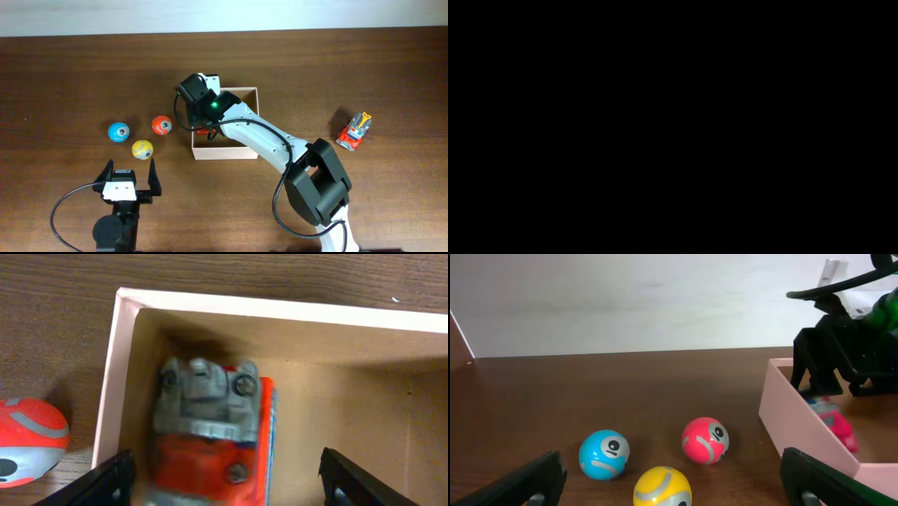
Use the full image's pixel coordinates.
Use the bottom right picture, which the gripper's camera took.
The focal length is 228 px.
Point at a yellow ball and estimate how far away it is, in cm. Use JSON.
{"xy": [662, 487], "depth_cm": 20.9}
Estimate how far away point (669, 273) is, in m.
0.528
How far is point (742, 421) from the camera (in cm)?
37.0
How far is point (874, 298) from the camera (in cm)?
21.4
